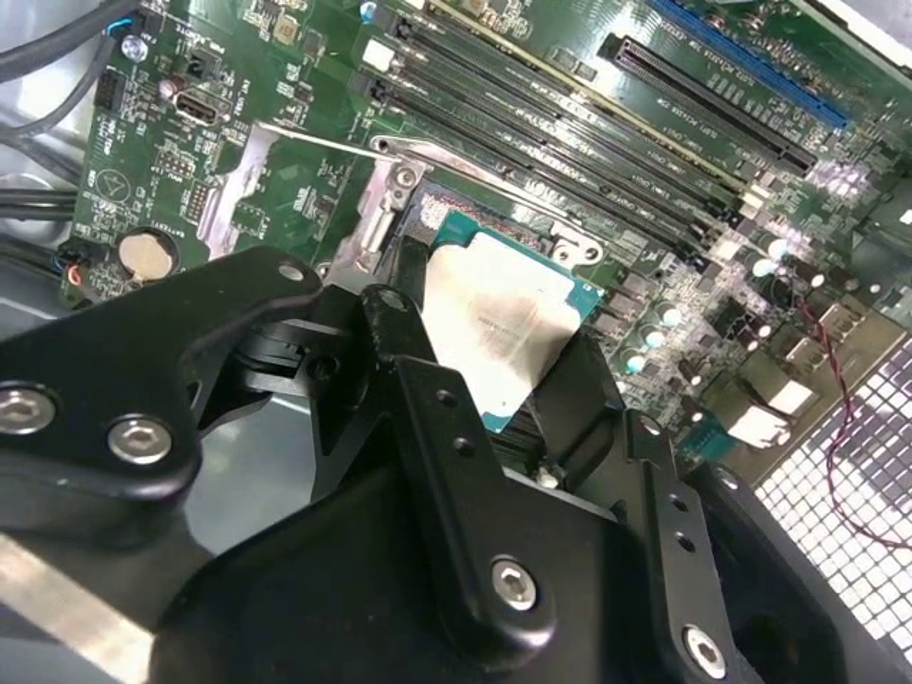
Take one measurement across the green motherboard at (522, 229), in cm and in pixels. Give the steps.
Real size: about 32.6 cm
Edges: (74, 229), (874, 229)
Size in pixels = 874 - 74 = 800 px
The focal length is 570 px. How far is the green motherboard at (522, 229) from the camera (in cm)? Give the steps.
Depth = focal length * real size / size in pixels = 570 * 32.6 / 800 = 23.2 cm
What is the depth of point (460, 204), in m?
0.220
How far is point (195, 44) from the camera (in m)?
0.191
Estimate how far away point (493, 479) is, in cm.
7.6
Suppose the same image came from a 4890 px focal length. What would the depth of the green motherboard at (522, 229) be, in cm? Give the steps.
Depth = focal length * real size / size in pixels = 4890 * 32.6 / 800 = 199.3 cm
